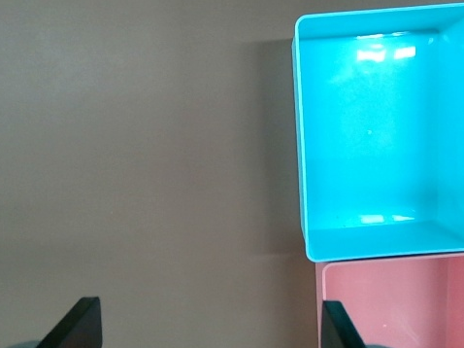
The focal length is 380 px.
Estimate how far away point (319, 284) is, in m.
0.567
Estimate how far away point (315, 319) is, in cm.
62.8
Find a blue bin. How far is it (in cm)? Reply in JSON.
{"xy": [390, 80], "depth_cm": 56.6}
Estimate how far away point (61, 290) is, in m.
0.621
